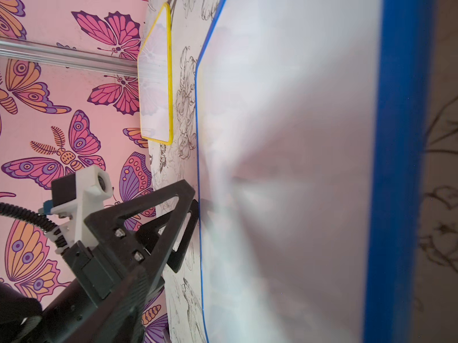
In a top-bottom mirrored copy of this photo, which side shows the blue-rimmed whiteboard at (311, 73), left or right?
right
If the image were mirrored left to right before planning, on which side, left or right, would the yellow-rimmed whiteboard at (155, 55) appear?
right
